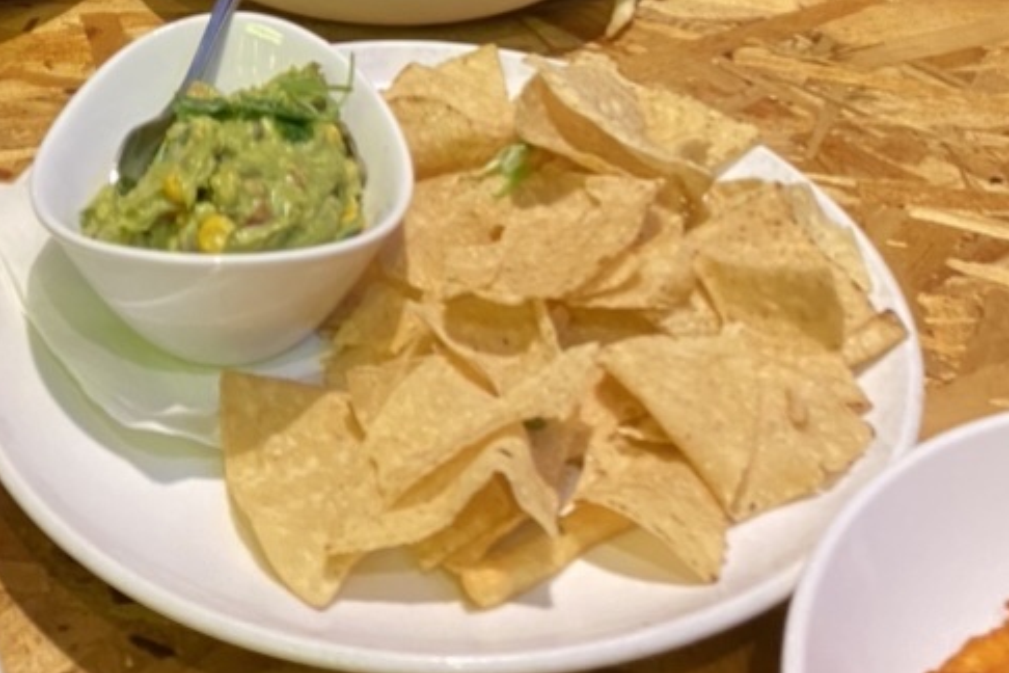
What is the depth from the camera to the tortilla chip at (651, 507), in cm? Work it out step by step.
Edge pixels: (585, 452), (725, 545)
Actual size across the line of sight ≈ 4.0 cm
Size in pixels = sqrt((725 - 585)^2 + (545 - 452)^2) = 168 px
Focal length ≈ 1400 px
Depth = focal length * actual size / size in pixels = 1400 * 4.0 / 168 = 33.3 cm
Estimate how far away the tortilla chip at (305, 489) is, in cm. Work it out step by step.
Edge pixels: (309, 384), (309, 604)
Actual size across the line of sight ≈ 5.4 cm
Size in pixels = 604 - 384 = 220 px
Depth = focal length * actual size / size in pixels = 1400 * 5.4 / 220 = 34.4 cm
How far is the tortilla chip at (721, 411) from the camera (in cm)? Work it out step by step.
Edge pixels: (635, 337), (779, 507)
Actual size across the line of sight ≈ 5.6 cm
Size in pixels = sqrt((779 - 635)^2 + (507 - 337)^2) = 223 px
Depth = focal length * actual size / size in pixels = 1400 * 5.6 / 223 = 35.2 cm
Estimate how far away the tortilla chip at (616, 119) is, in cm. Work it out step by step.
Edge pixels: (520, 112), (714, 176)
Actual size across the line of sight ≈ 6.1 cm
Size in pixels = sqrt((714 - 520)^2 + (176 - 112)^2) = 204 px
Depth = focal length * actual size / size in pixels = 1400 * 6.1 / 204 = 41.9 cm
